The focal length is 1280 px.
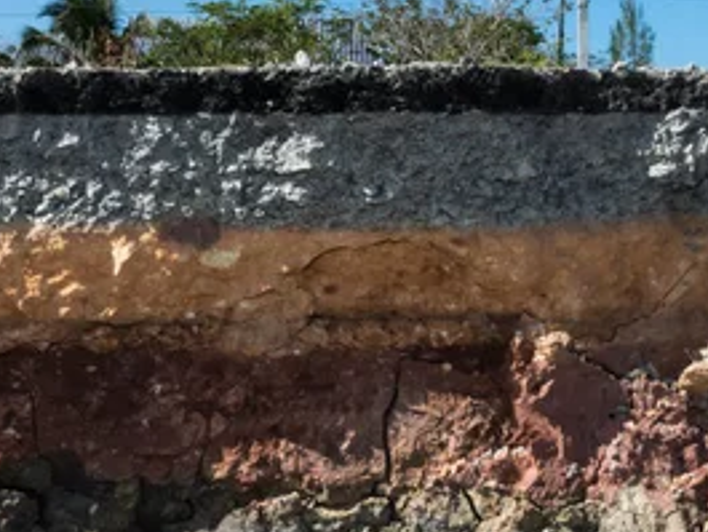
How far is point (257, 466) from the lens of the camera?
89.5 inches

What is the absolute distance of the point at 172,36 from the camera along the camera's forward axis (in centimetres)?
1834

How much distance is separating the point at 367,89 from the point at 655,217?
542 mm

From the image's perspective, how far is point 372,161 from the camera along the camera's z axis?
220 centimetres

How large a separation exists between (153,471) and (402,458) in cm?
44

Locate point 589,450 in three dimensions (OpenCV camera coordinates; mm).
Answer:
(406, 320, 2255)

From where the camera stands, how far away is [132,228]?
218 cm

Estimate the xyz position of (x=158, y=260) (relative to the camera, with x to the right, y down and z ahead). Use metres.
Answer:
(-0.34, -0.01, 2.19)

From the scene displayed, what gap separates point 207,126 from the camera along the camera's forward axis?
2.19 meters

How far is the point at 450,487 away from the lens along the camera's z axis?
7.43 feet

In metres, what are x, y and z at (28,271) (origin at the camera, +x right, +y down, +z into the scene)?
(-0.56, 0.01, 2.19)

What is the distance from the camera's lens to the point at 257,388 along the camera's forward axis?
2.27 metres

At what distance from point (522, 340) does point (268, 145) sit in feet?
1.83

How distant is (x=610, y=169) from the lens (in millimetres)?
2237

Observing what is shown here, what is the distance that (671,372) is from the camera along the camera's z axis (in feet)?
7.43

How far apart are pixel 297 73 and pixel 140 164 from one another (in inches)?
12.3

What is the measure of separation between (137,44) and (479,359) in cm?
1561

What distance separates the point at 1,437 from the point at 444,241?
86 cm
